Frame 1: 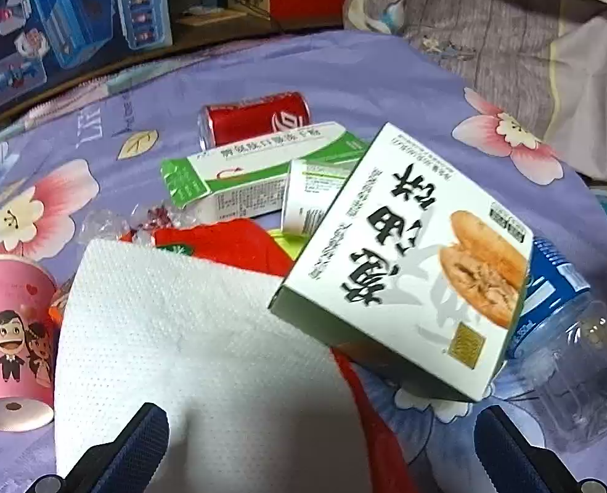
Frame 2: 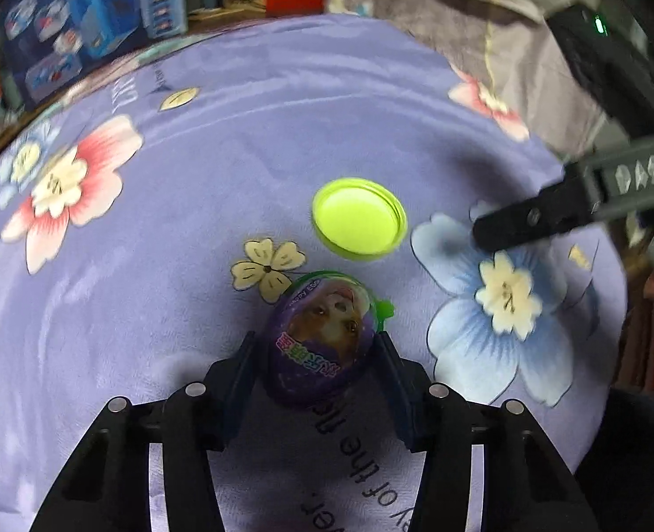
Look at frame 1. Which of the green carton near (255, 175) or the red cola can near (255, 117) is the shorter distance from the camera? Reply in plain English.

It's the green carton.

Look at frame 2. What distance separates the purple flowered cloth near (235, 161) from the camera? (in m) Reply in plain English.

I'd estimate 0.180 m.

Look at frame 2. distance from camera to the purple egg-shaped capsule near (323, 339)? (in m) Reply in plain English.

It's roughly 0.104 m from the lens.

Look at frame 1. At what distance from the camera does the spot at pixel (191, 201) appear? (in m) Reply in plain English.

That's 0.245 m.

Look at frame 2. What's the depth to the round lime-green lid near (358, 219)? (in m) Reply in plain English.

Roughly 0.162 m from the viewpoint.

